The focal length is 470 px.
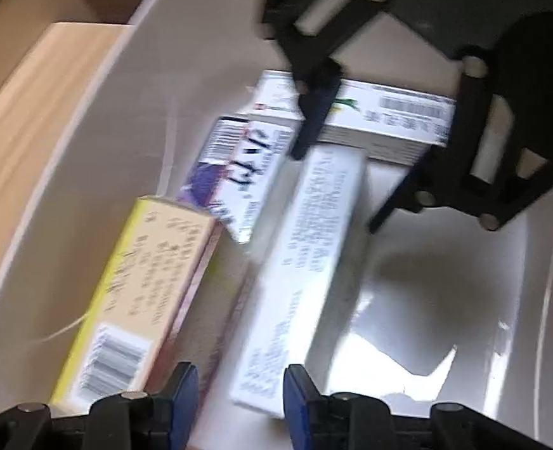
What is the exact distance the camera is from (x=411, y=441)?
9.0 cm

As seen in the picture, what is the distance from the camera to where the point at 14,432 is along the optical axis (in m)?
0.076

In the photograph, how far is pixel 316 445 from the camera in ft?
0.332

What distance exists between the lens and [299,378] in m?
0.128
